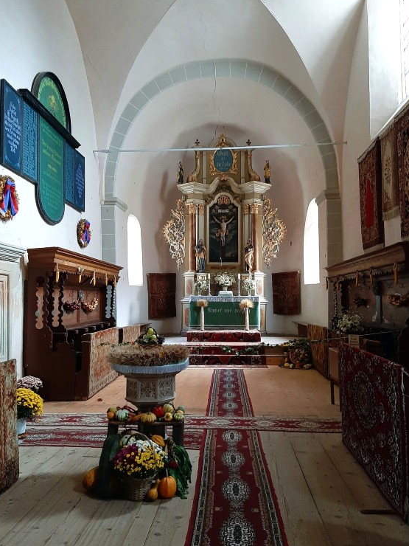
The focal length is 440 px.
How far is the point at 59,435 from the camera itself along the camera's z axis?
4.82m

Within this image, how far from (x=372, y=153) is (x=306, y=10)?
335 centimetres

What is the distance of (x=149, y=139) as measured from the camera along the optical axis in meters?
12.3

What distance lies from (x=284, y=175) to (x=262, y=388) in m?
8.51

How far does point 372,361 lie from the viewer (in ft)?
11.7

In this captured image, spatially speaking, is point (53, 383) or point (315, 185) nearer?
point (53, 383)

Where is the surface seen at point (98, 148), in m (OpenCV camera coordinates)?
(-2.48, -2.90, 10.15)

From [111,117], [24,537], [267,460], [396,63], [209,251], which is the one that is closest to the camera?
[24,537]

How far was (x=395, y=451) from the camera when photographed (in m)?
3.03

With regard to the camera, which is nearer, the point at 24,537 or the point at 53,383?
the point at 24,537

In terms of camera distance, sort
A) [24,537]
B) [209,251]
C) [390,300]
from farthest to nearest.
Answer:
[209,251] → [390,300] → [24,537]

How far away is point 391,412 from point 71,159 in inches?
290

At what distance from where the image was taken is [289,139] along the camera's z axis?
1224 centimetres

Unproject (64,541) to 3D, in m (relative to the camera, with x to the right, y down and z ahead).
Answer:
(-0.87, 1.67, 2.70)

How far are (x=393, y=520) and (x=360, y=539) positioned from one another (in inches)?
15.0

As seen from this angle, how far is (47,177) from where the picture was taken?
7.25 m

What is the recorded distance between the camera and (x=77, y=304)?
7.82 metres

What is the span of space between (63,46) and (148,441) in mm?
7770

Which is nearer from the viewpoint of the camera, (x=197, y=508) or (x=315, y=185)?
(x=197, y=508)

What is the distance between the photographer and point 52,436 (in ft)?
15.7

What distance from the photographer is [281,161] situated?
13760 millimetres

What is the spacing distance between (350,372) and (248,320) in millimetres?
7710

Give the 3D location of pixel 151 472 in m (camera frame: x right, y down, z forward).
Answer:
(-0.40, 1.48, 3.23)
